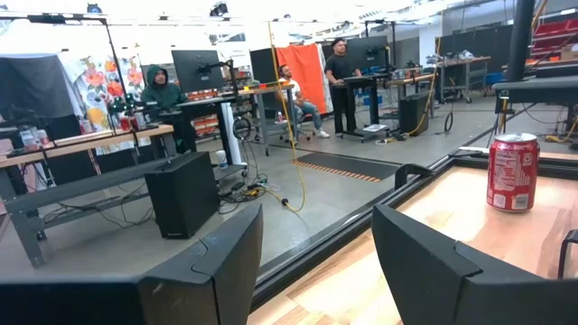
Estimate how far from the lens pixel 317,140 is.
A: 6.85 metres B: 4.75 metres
B
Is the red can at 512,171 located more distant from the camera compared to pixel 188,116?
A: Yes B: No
B
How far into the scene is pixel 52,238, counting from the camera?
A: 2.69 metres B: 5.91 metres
A
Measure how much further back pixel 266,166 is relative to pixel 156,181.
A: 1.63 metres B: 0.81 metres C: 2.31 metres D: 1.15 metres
A
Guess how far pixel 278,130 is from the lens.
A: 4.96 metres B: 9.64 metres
A
